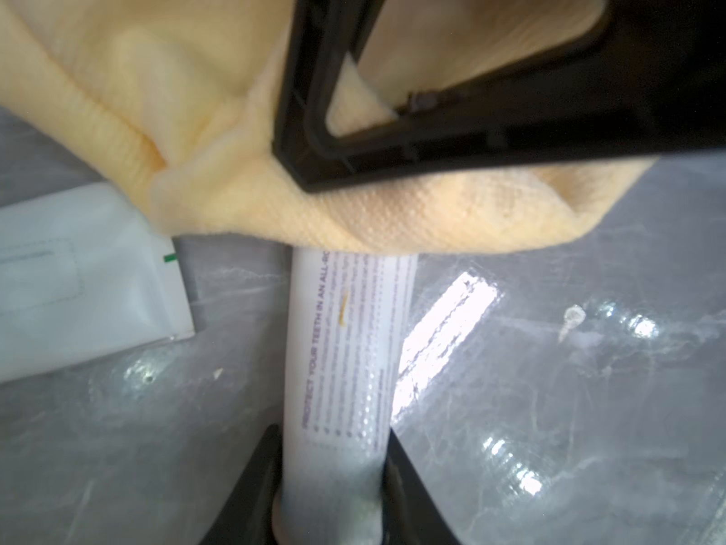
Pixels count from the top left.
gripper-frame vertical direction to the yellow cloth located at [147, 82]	up
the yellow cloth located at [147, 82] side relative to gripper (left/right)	left
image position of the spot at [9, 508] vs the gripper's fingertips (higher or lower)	lower
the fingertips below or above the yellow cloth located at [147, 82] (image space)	below
